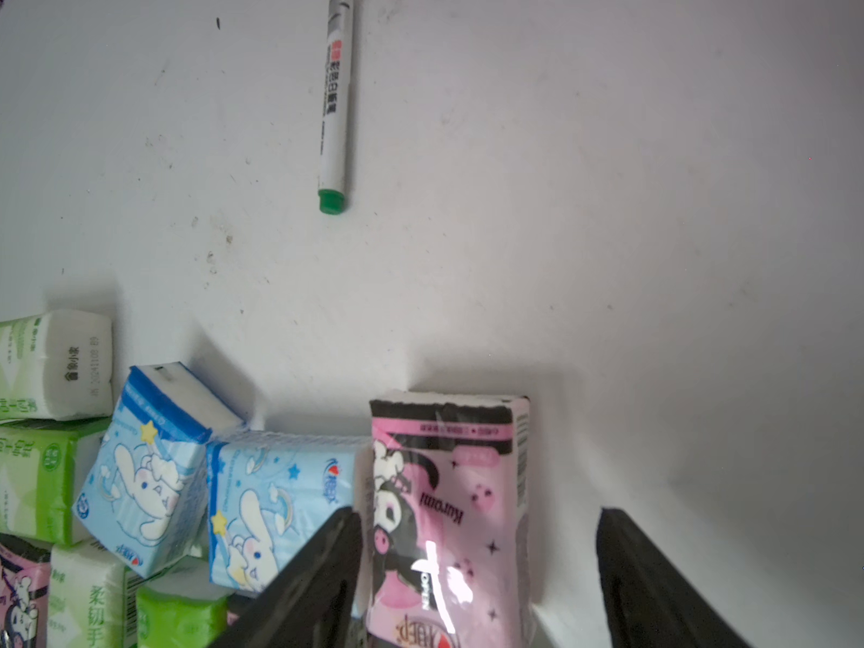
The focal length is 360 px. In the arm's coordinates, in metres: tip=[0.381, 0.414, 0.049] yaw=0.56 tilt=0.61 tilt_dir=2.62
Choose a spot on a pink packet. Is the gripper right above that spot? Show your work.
Pink packet: at (450, 505)
Going straight down, the gripper lands at: (480, 514)
Error right in the picture ≈ -0.009 m
Error up in the picture ≈ 0.001 m
Picture right, in the arm's axes = (cos(yaw), sin(yaw)) = (cos(0.56), sin(0.56)) = (0.847, 0.531)
Picture up, in the arm's axes = (-sin(yaw), cos(yaw)) = (-0.531, 0.847)
Move = error right · picture right + error up · picture up = -0.009 · (0.847, 0.531) + 0.001 · (-0.531, 0.847) = (-0.008, -0.004) m
Goal = tip + move = (0.381, 0.414) + (-0.008, -0.004) = (0.373, 0.410) m
Distance to move = √((-0.008)² + (-0.004)²) = 0.009 m
Lined up (within 0.02 m)? 0.009 < 0.02, so yes
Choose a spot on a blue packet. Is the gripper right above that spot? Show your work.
Blue packet: at (281, 505)
Going straight down, the gripper lands at: (480, 514)
Error right in the picture ≈ -0.077 m
Error up in the picture ≈ -0.010 m (as if seen from straight overhead; perspective puts the point's pixel above the landing spot)
Picture right, in the arm's axes = (cos(yaw), sin(yaw)) = (cos(0.56), sin(0.56)) = (0.847, 0.531)
Picture up, in the arm's axes = (-sin(yaw), cos(yaw)) = (-0.531, 0.847)
Move = error right · picture right + error up · picture up = -0.077 · (0.847, 0.531) + (-0.010) · (-0.531, 0.847) = (-0.060, -0.049) m
Goal = tip + move = (0.381, 0.414) + (-0.060, -0.049) = (0.321, 0.365) m
Distance to move = √((-0.060)² + (-0.049)²) = 0.077 m
Lined up (within 0.02 m)? 0.077 ≥ 0.02, so no
